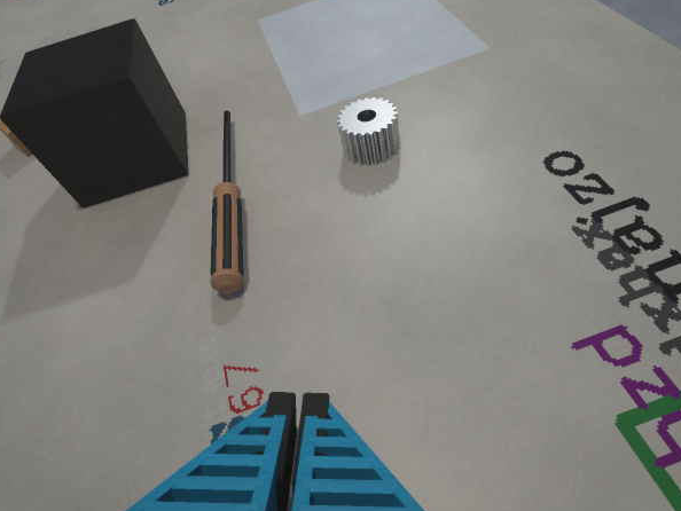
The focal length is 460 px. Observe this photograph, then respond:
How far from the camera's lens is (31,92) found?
17.4 cm

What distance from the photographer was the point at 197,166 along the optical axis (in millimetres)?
210

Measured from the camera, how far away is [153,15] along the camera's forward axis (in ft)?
1.065

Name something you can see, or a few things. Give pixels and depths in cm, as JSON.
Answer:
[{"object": "gear", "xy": [372, 134], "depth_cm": 17.6}, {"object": "cube", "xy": [99, 114], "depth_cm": 17.6}, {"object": "screwdriver", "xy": [226, 226], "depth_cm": 16.7}]

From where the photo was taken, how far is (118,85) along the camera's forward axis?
169 mm

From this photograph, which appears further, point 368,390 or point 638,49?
point 638,49

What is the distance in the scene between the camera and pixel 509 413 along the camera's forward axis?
0.121m

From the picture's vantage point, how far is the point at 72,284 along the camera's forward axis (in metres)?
0.179

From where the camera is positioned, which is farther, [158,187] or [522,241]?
[158,187]

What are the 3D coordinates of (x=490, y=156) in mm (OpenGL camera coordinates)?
(59, 39, -179)

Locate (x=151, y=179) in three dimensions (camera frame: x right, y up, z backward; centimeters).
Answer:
(-8.4, 3.4, -20.3)

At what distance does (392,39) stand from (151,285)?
177 mm

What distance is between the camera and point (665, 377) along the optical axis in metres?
0.119

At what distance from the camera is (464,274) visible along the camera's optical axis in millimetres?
149

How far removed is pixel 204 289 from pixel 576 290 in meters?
0.124

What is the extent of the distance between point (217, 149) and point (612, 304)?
0.172m

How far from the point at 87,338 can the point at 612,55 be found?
244 millimetres

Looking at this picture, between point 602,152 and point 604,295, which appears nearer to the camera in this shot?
point 604,295
